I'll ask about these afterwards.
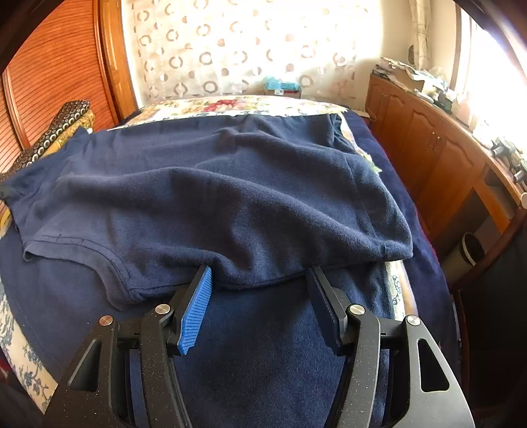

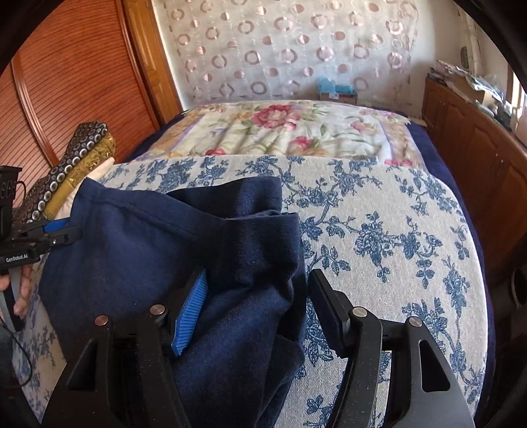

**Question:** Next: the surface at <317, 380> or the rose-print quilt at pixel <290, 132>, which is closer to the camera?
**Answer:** The surface at <317, 380>.

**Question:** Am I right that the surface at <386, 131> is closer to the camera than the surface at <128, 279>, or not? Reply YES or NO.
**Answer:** NO.

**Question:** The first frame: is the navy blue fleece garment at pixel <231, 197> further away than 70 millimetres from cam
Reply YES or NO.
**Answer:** YES.

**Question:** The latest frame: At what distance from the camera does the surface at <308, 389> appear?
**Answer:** Approximately 80 millimetres.

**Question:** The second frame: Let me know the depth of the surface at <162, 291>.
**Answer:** Approximately 116 millimetres.

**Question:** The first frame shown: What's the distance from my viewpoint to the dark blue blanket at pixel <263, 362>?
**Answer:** Approximately 88 millimetres.

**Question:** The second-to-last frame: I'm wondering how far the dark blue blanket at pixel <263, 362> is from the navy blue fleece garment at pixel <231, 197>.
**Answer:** Approximately 105 millimetres.

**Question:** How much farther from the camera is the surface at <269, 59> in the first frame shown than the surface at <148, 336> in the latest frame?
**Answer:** 1388 millimetres.

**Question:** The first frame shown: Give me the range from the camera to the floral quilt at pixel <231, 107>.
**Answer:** Approximately 1035 millimetres.

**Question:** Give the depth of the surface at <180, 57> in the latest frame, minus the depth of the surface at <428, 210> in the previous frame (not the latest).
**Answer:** 553 millimetres.

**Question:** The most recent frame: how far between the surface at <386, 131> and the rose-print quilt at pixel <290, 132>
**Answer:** Approximately 462 millimetres.

